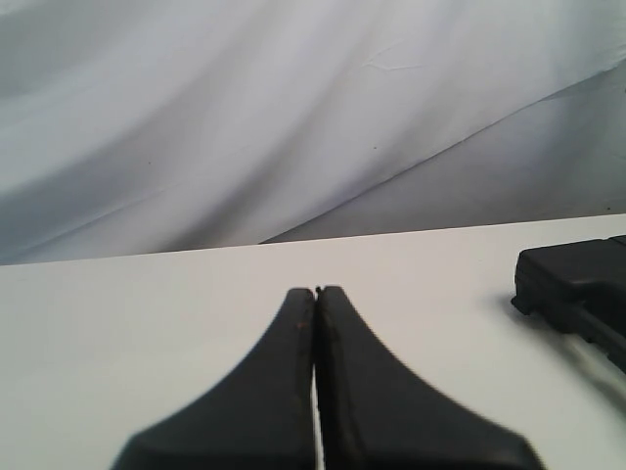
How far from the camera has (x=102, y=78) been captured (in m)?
0.859

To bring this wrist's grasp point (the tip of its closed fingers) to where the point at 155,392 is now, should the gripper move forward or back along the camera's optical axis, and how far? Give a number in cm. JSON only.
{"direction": "forward", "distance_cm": 31.3}

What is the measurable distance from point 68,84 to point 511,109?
81.4 cm

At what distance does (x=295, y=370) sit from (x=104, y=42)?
2.968 ft

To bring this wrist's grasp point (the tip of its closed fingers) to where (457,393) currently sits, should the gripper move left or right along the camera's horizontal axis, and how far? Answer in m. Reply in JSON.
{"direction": "right", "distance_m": 0.121}

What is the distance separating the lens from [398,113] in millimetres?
913

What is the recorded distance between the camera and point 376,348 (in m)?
0.087

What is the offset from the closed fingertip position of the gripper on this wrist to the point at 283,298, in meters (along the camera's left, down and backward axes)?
(0.034, 0.067, -0.444)

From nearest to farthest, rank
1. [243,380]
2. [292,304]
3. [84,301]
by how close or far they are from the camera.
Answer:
1. [243,380]
2. [292,304]
3. [84,301]

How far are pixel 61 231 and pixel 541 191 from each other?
976mm

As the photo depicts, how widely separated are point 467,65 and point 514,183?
11.29 inches

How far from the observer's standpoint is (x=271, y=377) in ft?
0.247

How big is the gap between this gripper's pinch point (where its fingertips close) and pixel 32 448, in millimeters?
376

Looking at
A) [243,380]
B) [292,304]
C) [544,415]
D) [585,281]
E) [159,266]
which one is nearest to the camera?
[243,380]

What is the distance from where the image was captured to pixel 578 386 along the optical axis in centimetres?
40.6

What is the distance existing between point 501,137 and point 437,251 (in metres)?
0.419

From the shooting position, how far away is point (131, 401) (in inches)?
16.65

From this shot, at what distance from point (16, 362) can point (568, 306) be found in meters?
0.536

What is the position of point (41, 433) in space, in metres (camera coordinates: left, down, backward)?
(0.220, 0.179, -0.397)

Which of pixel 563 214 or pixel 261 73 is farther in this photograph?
pixel 563 214

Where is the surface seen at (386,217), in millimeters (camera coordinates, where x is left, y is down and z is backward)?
(-160, 10, -1017)

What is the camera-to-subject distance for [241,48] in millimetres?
850

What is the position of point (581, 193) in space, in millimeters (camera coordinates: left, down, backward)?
(-580, -43, -1043)

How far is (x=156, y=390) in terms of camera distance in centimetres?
43.5

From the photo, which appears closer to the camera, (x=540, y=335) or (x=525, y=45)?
(x=540, y=335)

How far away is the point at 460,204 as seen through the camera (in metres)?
1.026

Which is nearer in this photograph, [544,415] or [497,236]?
[544,415]
